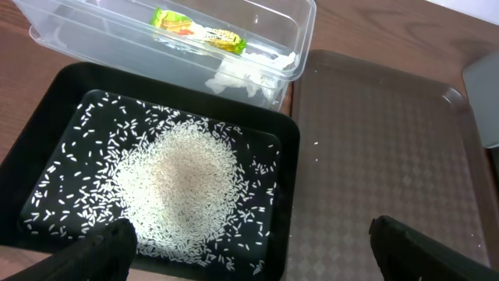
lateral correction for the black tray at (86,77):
Left.
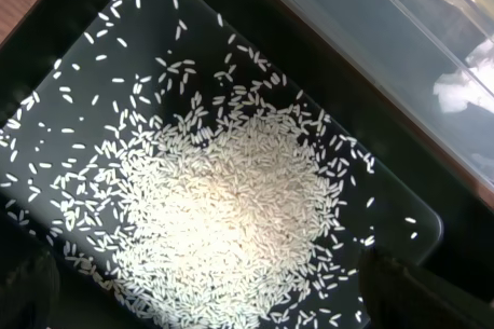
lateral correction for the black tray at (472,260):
Right.
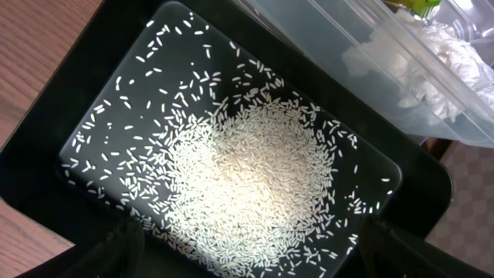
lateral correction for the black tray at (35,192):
Left.
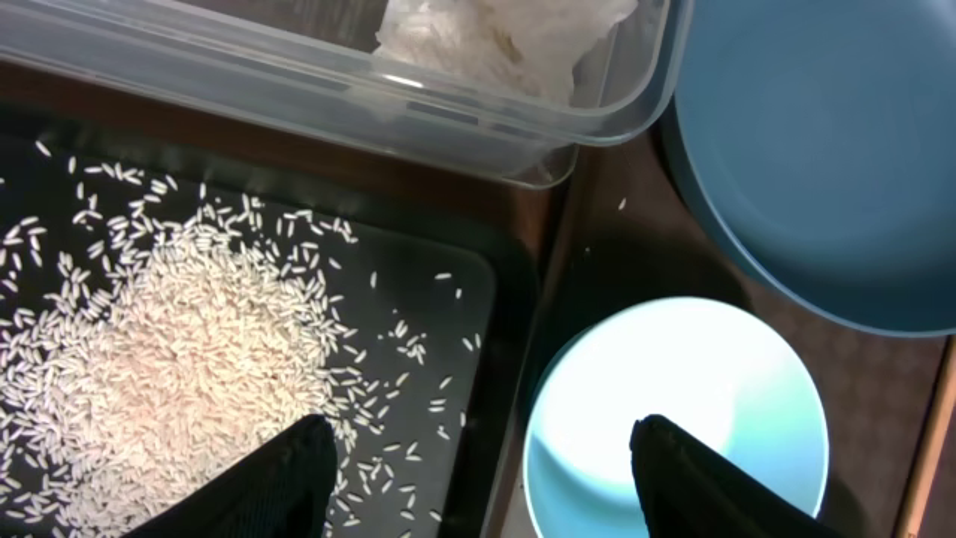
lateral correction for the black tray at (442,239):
Left.
